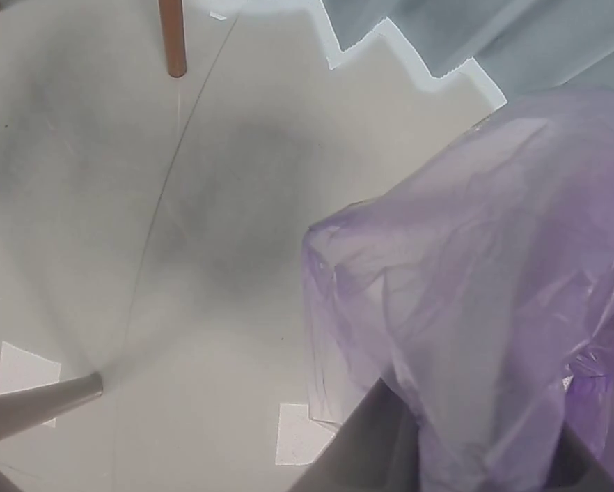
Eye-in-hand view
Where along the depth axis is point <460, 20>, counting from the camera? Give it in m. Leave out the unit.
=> 0.484
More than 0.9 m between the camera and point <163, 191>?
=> no
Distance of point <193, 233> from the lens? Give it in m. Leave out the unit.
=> 0.492
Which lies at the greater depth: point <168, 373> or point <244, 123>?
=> point <244, 123>
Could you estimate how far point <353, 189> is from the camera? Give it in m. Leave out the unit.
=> 0.554
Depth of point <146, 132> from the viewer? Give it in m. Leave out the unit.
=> 0.494
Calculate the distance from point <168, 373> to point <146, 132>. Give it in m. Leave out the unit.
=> 0.304
